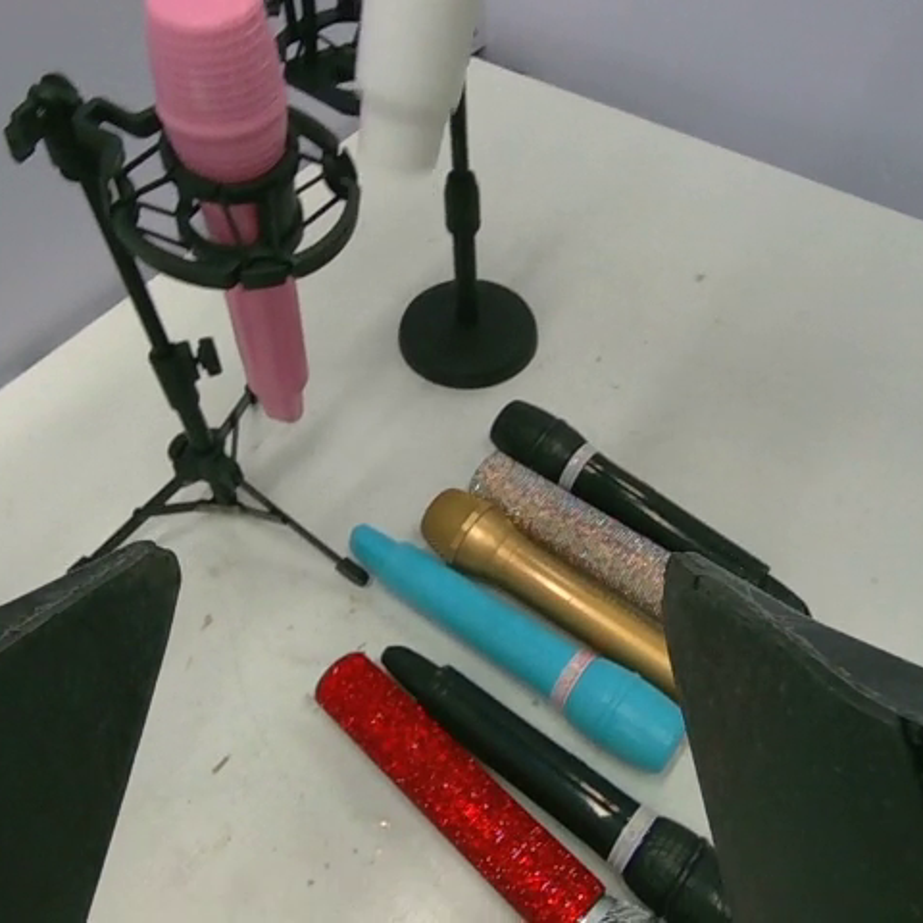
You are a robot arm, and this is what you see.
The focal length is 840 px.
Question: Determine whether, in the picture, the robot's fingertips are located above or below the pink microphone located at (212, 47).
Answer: Below.

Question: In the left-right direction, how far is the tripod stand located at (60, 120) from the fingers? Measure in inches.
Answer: Left 5.8 inches.

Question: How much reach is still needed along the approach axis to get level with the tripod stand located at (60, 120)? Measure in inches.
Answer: 9.0 inches.

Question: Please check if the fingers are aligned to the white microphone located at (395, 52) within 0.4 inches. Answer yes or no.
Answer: No.

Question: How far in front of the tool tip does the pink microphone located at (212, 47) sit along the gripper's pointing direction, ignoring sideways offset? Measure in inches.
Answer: 7.4 inches.

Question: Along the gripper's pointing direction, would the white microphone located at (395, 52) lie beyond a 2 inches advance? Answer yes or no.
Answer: Yes.

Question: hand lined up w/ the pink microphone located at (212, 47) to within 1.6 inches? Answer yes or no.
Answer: No.

